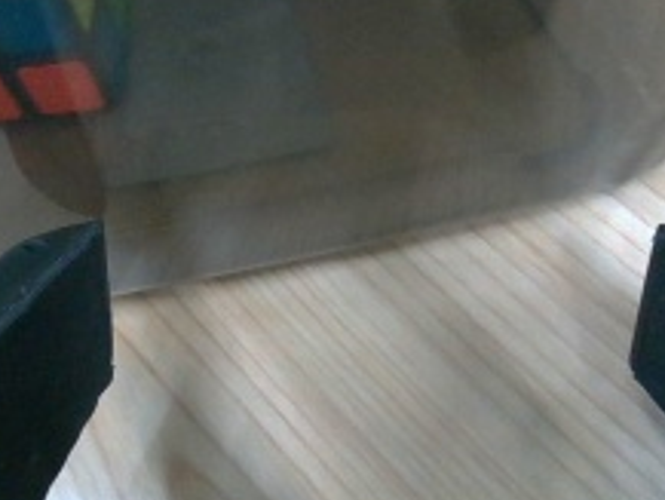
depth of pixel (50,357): 0.07 m
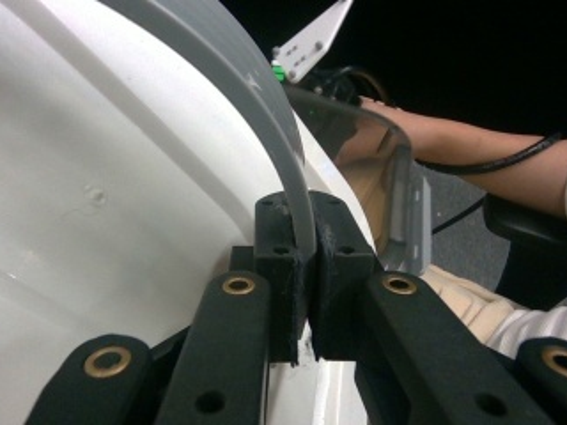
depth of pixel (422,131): 0.43 m
